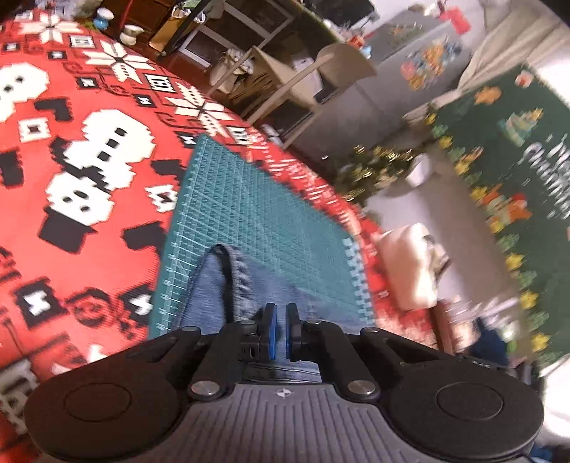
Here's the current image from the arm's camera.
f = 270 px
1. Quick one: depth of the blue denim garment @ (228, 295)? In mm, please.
176 millimetres
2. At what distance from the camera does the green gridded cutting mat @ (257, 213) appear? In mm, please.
275 millimetres
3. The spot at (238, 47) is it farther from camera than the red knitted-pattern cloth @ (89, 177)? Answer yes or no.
yes
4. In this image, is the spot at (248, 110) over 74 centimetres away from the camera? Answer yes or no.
yes
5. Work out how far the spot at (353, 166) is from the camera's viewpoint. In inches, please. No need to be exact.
64 inches
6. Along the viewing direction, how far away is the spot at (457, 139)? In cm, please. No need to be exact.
114 centimetres
